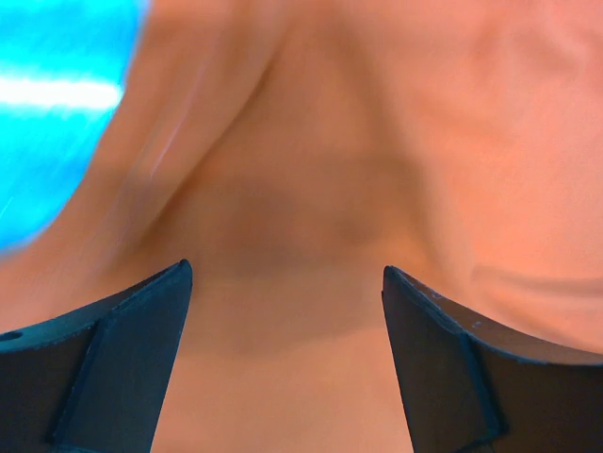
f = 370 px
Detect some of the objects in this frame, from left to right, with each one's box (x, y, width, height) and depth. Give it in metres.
shiny blue object: [0, 0, 146, 252], 0.126 m
orange cloth: [0, 0, 603, 453], 0.163 m

